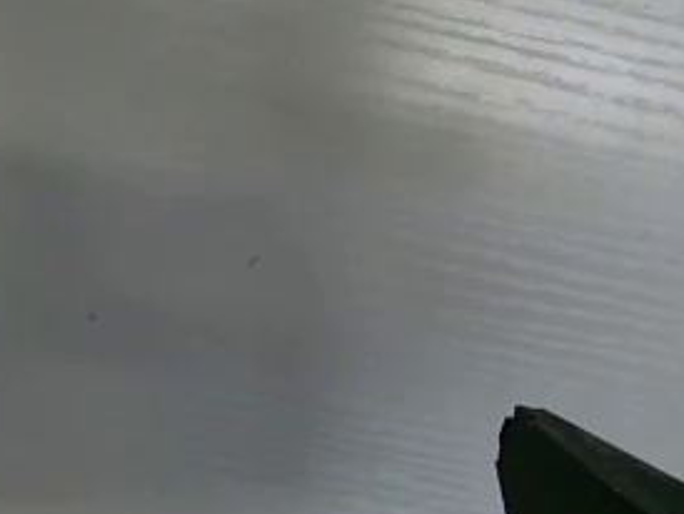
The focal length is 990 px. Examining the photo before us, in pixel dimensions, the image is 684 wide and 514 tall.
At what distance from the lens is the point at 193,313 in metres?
0.234

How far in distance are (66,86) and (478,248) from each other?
102 millimetres

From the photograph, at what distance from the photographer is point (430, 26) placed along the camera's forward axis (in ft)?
0.725

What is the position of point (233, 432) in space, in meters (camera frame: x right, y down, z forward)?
(-0.027, 0.044, 0.241)

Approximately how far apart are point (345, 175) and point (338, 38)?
31 millimetres

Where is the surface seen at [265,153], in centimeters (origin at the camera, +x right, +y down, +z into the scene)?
(-1.8, -2.4, 22.6)

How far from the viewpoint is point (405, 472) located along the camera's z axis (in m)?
0.244

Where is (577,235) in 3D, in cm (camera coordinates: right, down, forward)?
(5.3, -0.5, 23.2)

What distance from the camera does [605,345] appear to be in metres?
0.238

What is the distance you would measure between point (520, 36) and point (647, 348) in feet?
0.257

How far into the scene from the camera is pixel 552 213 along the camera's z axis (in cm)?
23.1

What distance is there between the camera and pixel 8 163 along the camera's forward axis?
8.85 inches

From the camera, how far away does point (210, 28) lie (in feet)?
0.721

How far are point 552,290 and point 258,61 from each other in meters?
0.086

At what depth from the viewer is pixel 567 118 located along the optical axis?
22.6 centimetres

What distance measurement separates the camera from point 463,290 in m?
0.234

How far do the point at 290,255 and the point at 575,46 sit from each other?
0.078 metres

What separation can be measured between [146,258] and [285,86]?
5.2 cm
